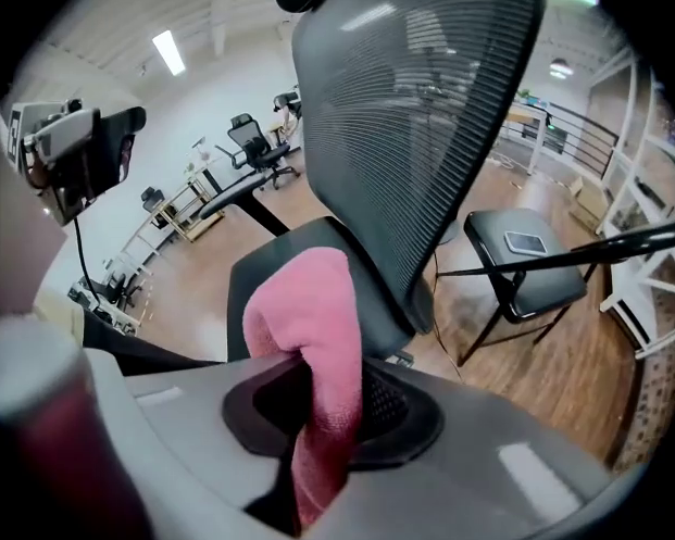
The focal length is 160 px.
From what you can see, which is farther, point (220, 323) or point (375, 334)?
point (220, 323)

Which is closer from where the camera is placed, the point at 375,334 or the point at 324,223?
the point at 375,334

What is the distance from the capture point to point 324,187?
1.057 feet

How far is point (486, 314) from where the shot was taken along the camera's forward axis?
596mm

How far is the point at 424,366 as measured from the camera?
0.57m

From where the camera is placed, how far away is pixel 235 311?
1.434 feet

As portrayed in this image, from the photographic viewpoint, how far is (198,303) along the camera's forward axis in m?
1.17

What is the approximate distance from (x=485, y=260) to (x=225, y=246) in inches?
80.07

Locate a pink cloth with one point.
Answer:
(312, 353)

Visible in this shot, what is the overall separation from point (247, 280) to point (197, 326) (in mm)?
1067

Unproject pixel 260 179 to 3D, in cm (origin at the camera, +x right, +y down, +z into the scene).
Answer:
(-22.5, -26.2, 41.3)

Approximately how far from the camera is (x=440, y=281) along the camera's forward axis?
757mm

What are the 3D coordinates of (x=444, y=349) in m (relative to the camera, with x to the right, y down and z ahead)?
(0.451, 0.339, 0.585)

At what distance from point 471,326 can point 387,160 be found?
31.49 inches

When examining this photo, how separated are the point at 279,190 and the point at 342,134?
2121mm

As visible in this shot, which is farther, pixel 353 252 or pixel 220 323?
pixel 220 323

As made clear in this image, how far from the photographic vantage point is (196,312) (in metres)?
1.12

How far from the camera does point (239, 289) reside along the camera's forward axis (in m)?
0.47
